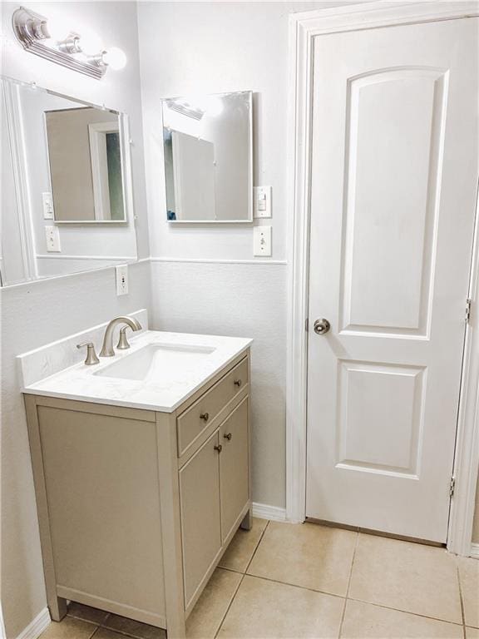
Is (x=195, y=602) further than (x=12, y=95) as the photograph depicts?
Yes

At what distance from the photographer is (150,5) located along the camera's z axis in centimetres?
202

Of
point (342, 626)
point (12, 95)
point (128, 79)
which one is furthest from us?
point (128, 79)

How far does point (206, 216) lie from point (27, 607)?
1.58 m

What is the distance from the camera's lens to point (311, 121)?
75.2 inches

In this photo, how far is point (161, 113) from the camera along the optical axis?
2080 mm

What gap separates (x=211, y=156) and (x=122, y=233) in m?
0.49

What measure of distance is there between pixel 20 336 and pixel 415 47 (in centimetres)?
167

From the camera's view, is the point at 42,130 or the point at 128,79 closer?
the point at 42,130

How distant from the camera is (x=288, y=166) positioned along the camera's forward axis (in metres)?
1.95

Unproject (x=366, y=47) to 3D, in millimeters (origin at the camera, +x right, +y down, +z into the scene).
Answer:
(464, -994, 1793)

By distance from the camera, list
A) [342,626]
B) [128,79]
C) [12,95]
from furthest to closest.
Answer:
1. [128,79]
2. [342,626]
3. [12,95]

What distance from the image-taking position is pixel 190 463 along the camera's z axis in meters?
1.56

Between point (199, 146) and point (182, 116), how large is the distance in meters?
0.15

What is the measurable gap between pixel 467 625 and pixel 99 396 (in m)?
1.50

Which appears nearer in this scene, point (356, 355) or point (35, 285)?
point (35, 285)

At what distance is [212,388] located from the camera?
168 centimetres

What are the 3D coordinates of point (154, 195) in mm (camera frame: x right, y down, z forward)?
(-381, -556, 2189)

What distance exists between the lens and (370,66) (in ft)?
5.90

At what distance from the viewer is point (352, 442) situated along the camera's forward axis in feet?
6.98

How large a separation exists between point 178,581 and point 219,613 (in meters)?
0.36

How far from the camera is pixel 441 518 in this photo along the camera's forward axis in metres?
2.07

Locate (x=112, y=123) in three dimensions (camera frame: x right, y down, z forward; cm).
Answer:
(-50, -77, 191)
